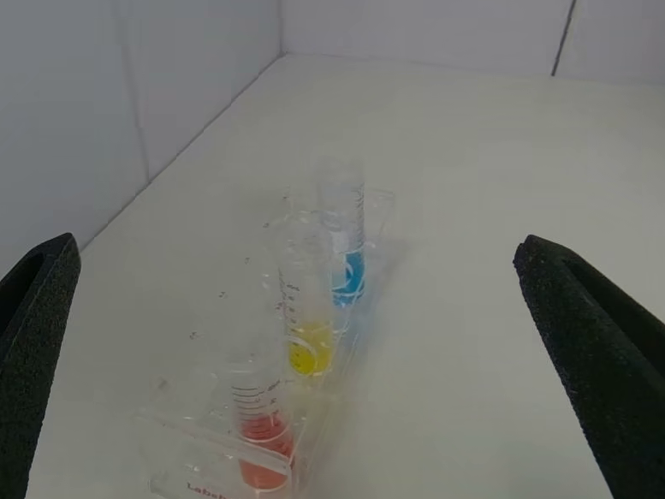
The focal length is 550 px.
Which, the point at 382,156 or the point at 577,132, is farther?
the point at 577,132

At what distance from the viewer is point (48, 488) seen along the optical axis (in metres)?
0.297

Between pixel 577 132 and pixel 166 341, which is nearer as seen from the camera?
pixel 166 341

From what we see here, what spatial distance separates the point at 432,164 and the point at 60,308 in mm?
523

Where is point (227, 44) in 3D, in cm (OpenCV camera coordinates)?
(-13.0, -25.1, 67.1)

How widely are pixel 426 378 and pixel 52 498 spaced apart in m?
0.243

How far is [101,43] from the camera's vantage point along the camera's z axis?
445 mm

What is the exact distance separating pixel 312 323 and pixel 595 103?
545mm

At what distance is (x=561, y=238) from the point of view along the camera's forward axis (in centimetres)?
50.1

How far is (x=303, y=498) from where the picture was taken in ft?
1.003

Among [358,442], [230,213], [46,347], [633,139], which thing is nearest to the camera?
[46,347]

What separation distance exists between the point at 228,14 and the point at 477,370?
50.5 centimetres

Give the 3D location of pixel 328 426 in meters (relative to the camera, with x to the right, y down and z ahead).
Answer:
(-0.003, 0.110, 0.342)

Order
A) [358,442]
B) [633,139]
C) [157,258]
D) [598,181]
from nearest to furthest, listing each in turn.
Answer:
[358,442] < [157,258] < [598,181] < [633,139]

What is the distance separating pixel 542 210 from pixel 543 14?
1.070ft

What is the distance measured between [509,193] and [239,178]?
0.861ft

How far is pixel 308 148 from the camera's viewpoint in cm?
61.3

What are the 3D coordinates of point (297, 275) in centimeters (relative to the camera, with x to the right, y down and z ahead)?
(-2.0, 1.4, 29.6)

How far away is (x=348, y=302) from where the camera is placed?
0.408 metres

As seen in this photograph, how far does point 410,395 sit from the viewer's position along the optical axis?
36.5 centimetres

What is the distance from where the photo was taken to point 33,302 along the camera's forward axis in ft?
0.288

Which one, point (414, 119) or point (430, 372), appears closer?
point (430, 372)

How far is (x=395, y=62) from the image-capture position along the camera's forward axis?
0.808 m
